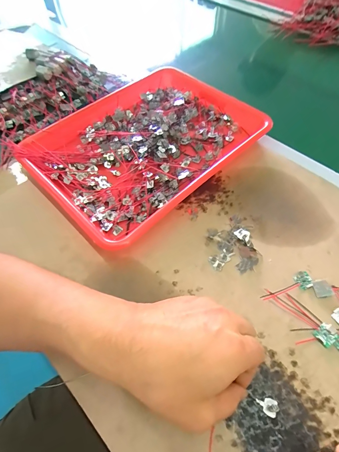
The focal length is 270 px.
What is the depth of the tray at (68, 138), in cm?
40.8
